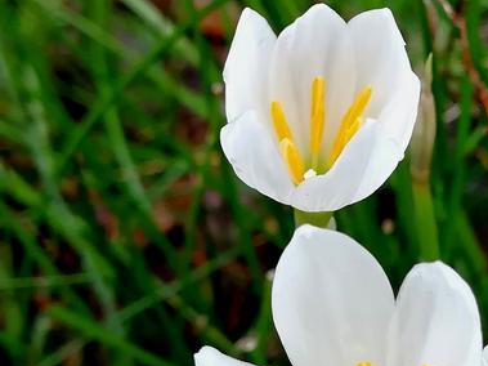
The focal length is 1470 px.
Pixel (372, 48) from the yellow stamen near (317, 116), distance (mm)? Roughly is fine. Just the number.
15
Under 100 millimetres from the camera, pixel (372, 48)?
No
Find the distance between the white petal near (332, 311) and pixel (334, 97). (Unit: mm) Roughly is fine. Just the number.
40
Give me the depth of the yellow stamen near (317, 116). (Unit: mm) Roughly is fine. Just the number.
244
